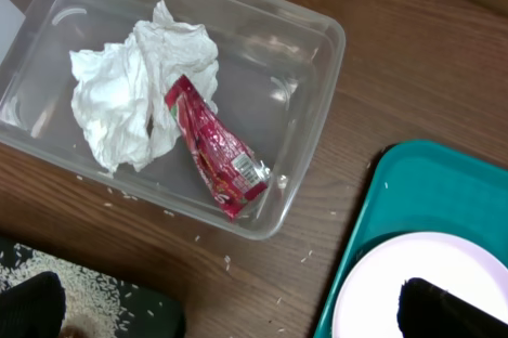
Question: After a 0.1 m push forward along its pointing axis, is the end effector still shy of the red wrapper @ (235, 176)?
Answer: yes

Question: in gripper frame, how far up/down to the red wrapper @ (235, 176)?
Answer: down 0.086 m

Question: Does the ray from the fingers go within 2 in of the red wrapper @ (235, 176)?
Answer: no

